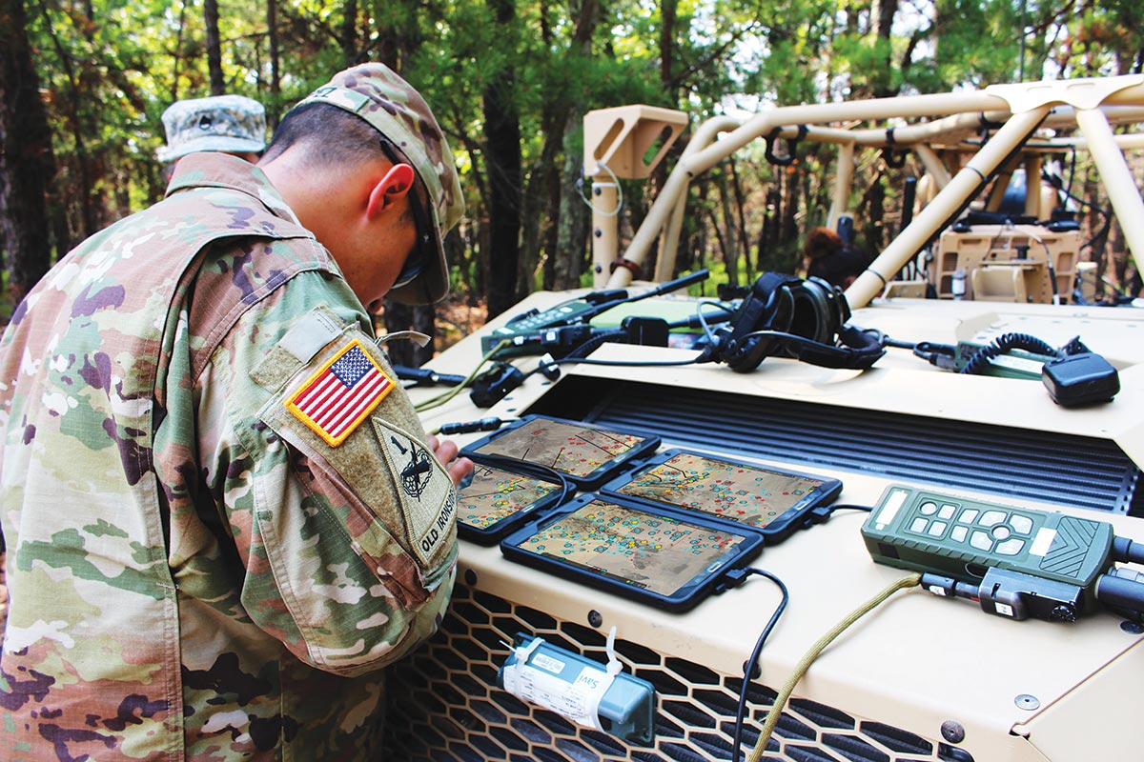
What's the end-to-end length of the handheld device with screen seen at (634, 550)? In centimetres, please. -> 21.9 centimeters
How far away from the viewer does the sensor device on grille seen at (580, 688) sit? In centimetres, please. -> 101.7 centimeters
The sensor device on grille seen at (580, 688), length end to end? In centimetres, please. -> 12.6 centimeters
